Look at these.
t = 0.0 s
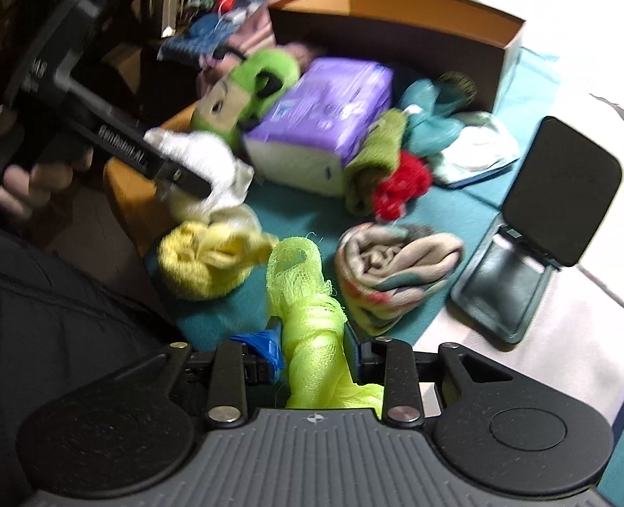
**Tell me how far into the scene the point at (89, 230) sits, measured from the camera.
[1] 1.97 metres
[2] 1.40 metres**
[2]

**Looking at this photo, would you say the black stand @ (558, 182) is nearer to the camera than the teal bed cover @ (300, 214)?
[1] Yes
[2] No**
[1]

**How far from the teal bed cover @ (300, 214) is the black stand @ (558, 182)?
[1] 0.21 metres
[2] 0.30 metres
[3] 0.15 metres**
[1]

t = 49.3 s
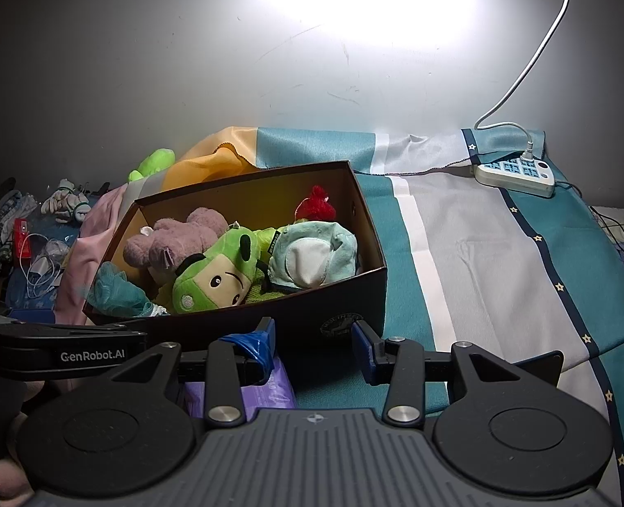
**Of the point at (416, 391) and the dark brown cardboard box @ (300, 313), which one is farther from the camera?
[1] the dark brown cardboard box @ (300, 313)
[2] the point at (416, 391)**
[1]

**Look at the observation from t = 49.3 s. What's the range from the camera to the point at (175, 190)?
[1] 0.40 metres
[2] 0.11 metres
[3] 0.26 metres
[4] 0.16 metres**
[1]

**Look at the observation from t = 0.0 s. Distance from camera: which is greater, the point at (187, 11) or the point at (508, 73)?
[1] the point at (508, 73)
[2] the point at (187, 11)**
[2]

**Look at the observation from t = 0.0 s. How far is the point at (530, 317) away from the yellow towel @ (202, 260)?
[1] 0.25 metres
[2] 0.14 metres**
[1]

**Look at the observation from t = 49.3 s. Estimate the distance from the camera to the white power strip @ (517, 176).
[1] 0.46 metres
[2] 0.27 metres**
[1]

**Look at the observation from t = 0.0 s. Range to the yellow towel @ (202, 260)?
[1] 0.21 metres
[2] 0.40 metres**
[1]

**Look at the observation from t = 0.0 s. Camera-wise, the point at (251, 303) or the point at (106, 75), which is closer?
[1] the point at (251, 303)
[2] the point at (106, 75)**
[1]

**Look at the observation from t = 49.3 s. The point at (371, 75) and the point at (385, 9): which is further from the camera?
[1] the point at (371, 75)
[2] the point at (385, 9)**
[1]

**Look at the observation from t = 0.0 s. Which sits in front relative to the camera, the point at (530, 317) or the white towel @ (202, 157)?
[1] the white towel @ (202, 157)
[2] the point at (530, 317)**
[2]

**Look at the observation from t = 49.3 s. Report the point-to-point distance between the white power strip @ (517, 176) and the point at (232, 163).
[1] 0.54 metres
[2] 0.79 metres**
[1]

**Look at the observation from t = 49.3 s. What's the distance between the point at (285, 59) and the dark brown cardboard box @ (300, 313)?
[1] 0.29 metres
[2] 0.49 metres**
[2]

